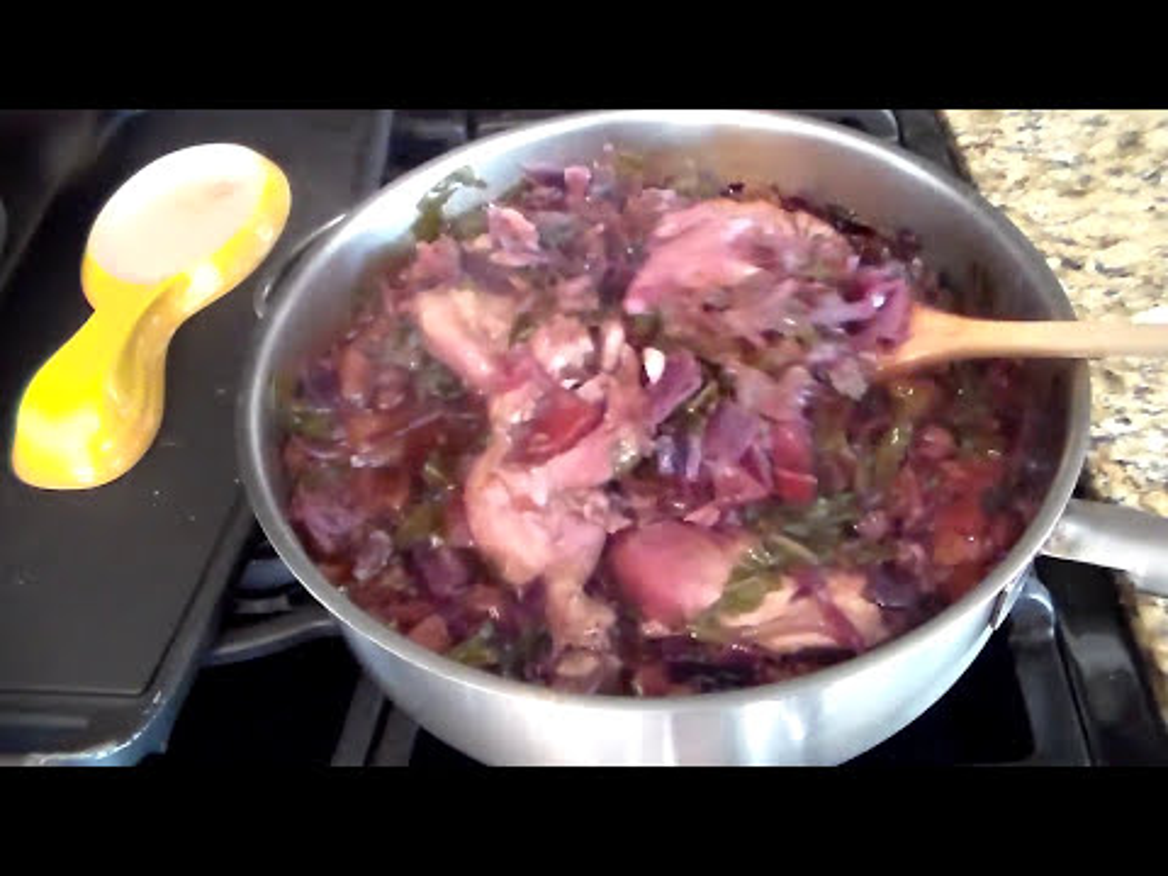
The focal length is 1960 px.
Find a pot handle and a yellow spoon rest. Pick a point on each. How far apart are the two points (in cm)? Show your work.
Pot handle: pixel (288, 264), depth ~ 89.4 cm
Yellow spoon rest: pixel (144, 307), depth ~ 88.5 cm
Difference in the image plane ~ 6.7 cm
Depth difference = 89.4 - 88.5 = 0.9 cm
Total distance = sqrt(difference in the image plane**2 + depth difference**2) = sqrt(6.7**2 + 0.9**2) = 6.8 cm
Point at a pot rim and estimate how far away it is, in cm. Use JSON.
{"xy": [675, 702], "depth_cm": 67.4}
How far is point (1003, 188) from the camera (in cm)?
94.4
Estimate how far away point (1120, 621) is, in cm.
78.6
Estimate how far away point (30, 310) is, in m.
0.91
